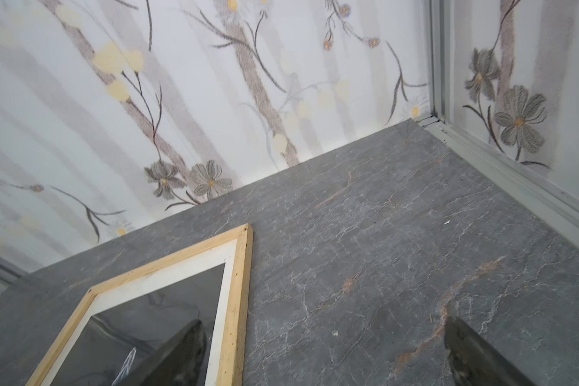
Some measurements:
Relative to where the gripper currently aims, the wooden strip at 230,370 lies 10.2 centimeters to the left and 19.2 centimeters down.
Along where the gripper points, the separation between its tips and the wooden strip at 230,370 is 9.4 centimeters.
